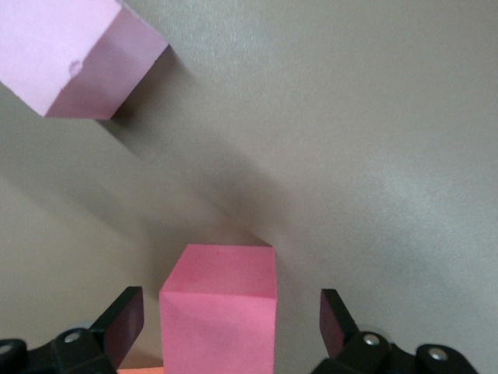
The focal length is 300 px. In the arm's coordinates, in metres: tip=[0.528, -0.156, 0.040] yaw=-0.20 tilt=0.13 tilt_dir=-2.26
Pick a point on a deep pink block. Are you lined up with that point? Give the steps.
Deep pink block: at (222, 304)
Going straight down, the gripper lands at: (232, 304)
Gap right in the picture ≈ -0.004 m
Gap up in the picture ≈ 0.008 m
Picture right, in the arm's axes = (cos(yaw), sin(yaw)) = (cos(-0.20), sin(-0.20)) = (0.980, -0.199)
Picture up, in the arm's axes = (-sin(yaw), cos(yaw)) = (0.199, 0.980)
Move = gap right × picture right + gap up × picture up = -0.004 × (0.980, -0.199) + 0.008 × (0.199, 0.980) = (-0.002, 0.009) m
Target = tip + move = (0.528, -0.156) + (-0.002, 0.009) = (0.526, -0.147) m
Distance to move = √((-0.002)² + 0.009²) = 0.009 m
Lined up (within 0.02 m)? 0.009 < 0.02, so yes
